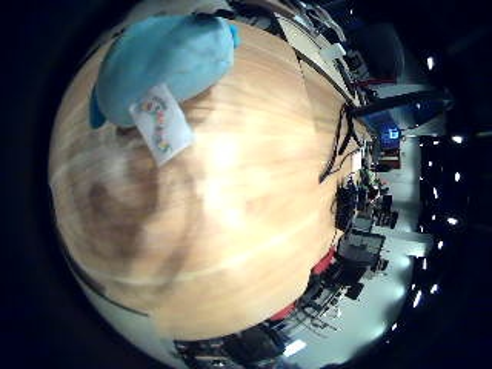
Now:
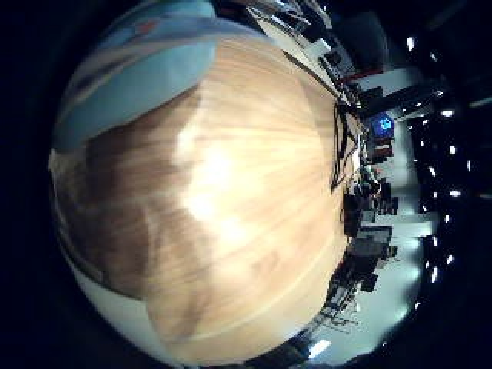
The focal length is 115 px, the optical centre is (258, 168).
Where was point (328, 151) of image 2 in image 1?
[325, 143]
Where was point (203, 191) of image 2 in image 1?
[224, 138]
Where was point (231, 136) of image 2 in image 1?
[245, 111]
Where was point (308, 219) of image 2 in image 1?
[293, 184]
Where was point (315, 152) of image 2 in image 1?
[307, 137]
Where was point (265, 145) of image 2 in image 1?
[266, 121]
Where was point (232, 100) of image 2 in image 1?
[248, 89]
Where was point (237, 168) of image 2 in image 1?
[246, 130]
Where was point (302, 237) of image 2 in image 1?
[286, 196]
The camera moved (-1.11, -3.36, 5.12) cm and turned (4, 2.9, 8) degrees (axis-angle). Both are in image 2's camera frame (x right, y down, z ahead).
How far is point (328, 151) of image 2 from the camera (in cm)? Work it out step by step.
Match in image 1: (325, 143)
Lens distortion: too large to triangulate
Depth by eye ≈ 29.7 cm
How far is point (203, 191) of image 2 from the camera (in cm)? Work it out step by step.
Match in image 1: (224, 138)
Lens distortion: small
With the camera's turn undone = (224, 138) rotated by (-4, -2.9, -8) degrees = (215, 151)
Disparity in y = 151 − 191 = -40 px
Pixels from centre = 151 − 168 = -17 px
Depth = (focal length × move down − pixels from centre × move ahead) ÷ disparity = (115 × (-3.36) − (-17) × 5.12) ÷ (-40) = (-386.4 − (-87.04)) ÷ (-40) = -299.36 ÷ (-40) = 7.5 cm
